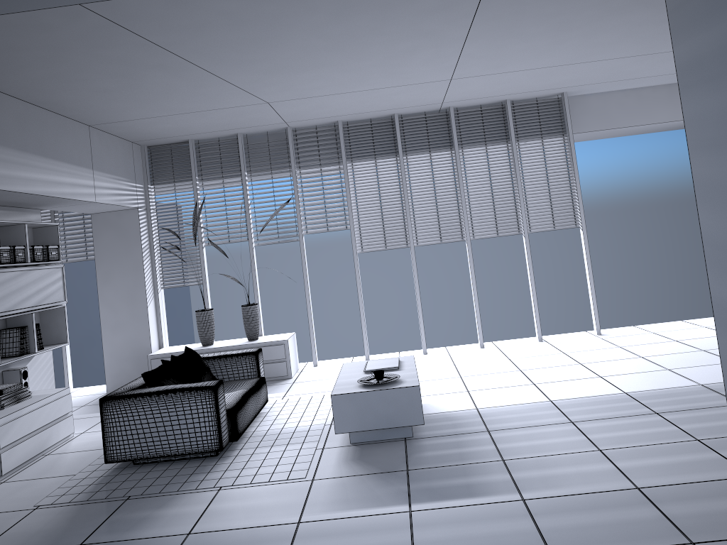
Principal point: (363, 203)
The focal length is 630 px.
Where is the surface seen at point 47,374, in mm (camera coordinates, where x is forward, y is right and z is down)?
(6457, -3256, 1769)

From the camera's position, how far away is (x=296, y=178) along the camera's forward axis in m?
7.99

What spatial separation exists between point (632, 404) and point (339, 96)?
4.05 meters

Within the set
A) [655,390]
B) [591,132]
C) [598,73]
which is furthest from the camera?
[591,132]

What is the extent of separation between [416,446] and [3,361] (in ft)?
12.1

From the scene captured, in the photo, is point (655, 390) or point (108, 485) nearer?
point (108, 485)

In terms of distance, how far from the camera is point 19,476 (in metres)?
4.76

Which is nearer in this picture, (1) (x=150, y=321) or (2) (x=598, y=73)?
(2) (x=598, y=73)

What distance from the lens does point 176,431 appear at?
457cm

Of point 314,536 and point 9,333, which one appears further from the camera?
point 9,333

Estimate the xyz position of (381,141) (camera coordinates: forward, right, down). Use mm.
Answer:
(8114, 235, -796)

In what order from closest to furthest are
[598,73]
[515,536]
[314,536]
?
1. [515,536]
2. [314,536]
3. [598,73]

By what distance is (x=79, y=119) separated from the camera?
6415mm

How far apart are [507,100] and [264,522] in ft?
19.5

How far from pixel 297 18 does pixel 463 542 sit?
3339 mm

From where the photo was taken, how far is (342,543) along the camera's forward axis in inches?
121

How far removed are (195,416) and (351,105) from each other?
3942 millimetres

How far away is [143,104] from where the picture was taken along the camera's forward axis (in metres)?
6.13

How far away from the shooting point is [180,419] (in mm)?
4576

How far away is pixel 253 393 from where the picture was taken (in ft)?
17.8

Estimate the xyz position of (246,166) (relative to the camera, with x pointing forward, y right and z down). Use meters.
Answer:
(8.17, -1.52, -0.48)

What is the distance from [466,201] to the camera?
799 centimetres

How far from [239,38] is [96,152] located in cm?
305
